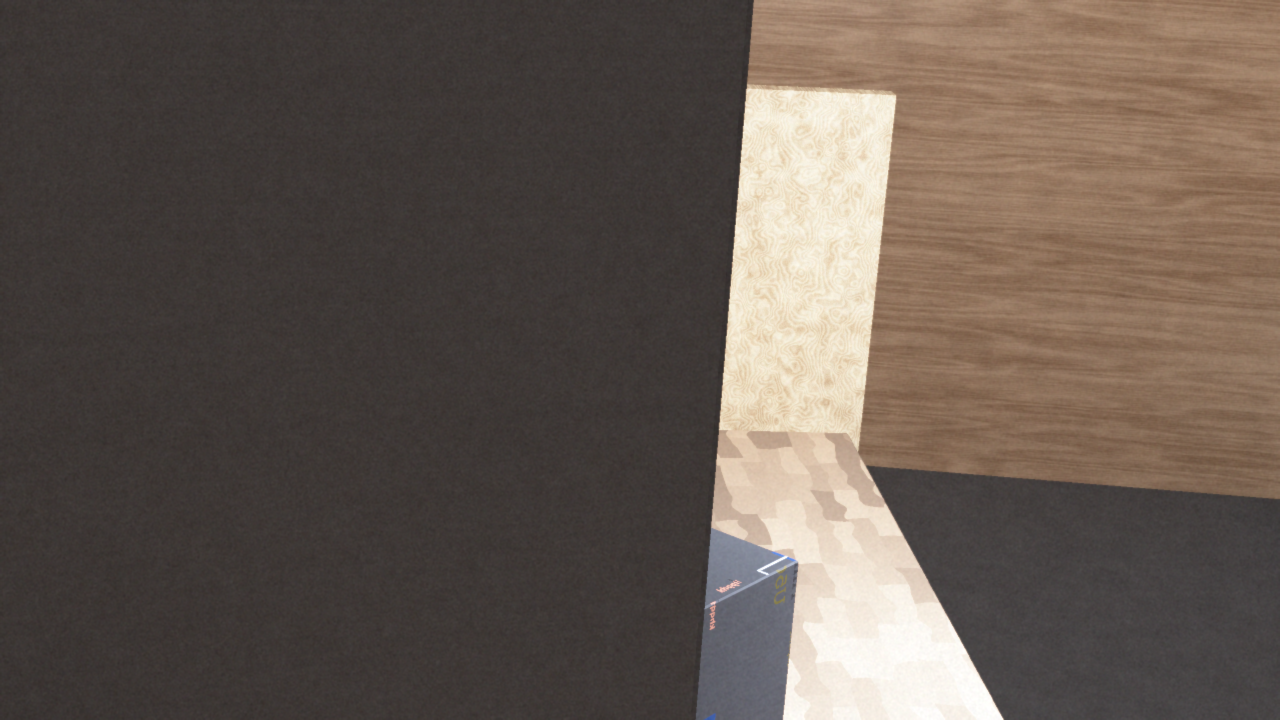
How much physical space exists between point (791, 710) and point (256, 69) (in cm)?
71.7

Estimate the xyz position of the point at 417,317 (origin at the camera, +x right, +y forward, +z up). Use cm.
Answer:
(-7.2, 59.7, 1.4)

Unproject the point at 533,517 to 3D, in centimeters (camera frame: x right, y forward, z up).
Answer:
(-3.7, 63.3, -5.4)

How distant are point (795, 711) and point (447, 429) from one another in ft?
2.00

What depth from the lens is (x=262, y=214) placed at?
0.57m

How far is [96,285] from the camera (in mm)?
562

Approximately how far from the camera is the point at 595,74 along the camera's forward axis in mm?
589

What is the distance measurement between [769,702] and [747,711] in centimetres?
1.8

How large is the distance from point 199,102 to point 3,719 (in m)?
0.21

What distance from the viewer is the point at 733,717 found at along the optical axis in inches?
33.80

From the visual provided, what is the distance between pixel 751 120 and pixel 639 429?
94.7cm

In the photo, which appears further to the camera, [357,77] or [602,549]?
[602,549]

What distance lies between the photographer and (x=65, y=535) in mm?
585

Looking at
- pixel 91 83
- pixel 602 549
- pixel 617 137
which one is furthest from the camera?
pixel 602 549

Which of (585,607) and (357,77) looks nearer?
(357,77)

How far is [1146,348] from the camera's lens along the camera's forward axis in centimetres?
378.3

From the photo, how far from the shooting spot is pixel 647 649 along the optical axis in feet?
2.18

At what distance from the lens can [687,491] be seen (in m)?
0.65

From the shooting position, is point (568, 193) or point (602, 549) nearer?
point (568, 193)

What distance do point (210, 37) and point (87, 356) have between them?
106 mm

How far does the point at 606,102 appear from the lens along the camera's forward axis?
1.945ft

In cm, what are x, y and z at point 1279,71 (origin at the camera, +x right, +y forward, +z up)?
(124.5, 359.0, 56.2)

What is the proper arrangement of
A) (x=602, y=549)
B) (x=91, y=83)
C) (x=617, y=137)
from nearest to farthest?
1. (x=91, y=83)
2. (x=617, y=137)
3. (x=602, y=549)
